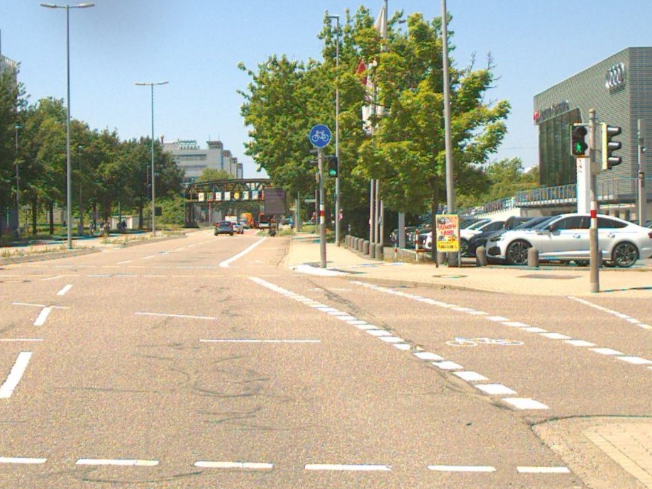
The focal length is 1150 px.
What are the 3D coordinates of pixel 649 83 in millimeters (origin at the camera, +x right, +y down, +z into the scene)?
(20861, -9909, 73912)

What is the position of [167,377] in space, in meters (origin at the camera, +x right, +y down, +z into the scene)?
(-1.41, 1.13, 10.26)

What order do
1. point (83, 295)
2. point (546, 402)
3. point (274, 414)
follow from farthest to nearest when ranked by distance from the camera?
point (83, 295)
point (546, 402)
point (274, 414)

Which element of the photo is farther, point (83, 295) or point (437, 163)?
point (437, 163)

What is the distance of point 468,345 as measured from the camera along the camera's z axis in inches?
497

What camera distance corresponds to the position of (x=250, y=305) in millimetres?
18086

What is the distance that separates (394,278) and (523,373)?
14.0m

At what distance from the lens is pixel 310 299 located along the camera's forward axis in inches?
768

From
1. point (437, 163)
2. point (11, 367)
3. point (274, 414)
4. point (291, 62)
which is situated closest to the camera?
point (274, 414)

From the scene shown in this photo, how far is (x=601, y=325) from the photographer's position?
1474 centimetres

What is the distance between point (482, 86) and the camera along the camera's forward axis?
31.7 meters

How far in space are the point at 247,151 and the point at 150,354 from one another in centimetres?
6575

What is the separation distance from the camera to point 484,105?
108 feet

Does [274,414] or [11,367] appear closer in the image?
[274,414]

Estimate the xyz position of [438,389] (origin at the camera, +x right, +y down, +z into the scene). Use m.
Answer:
(0.94, 1.15, 9.67)

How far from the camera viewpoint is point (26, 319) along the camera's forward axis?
15809mm

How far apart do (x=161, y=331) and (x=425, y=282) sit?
1044 cm

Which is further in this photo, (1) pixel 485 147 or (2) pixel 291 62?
(2) pixel 291 62

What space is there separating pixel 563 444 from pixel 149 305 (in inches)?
457

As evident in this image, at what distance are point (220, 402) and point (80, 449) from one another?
171cm

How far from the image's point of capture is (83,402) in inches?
352

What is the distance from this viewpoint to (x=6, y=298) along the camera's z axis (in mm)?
20043

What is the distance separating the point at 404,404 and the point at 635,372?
9.49 ft
